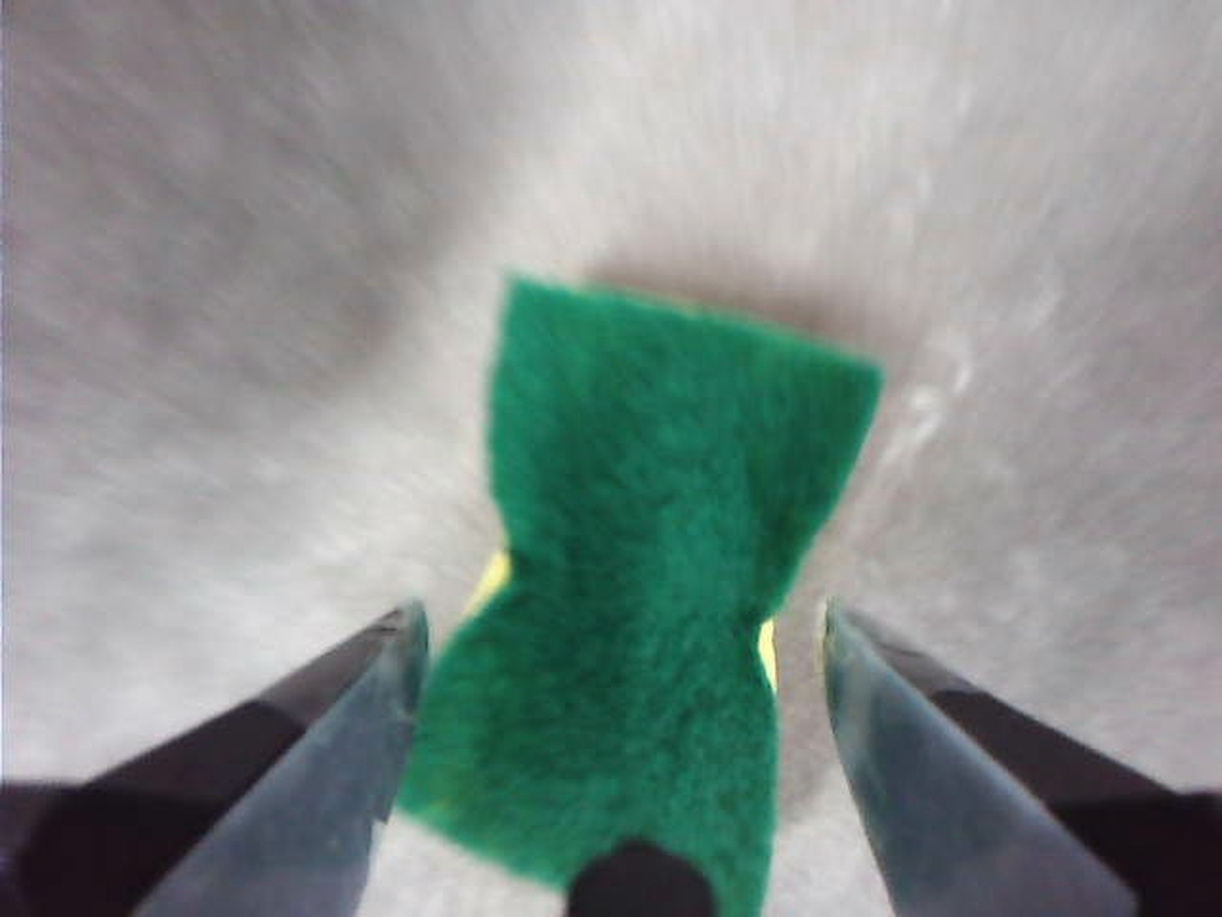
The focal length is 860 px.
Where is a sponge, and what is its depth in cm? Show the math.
Location: (676, 444)
Endpoints: (579, 871), (700, 311)
Size in the image = √((700 - 579)² + (871 - 311)²) = 573 px
Real size ≈ 9.5 cm
Distance from the camera = focal length × real size / size in the image = 860 × 9.5 / 573 = 14.3 cm
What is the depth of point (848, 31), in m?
0.182
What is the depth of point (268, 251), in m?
0.185
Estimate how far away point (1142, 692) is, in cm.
17.0
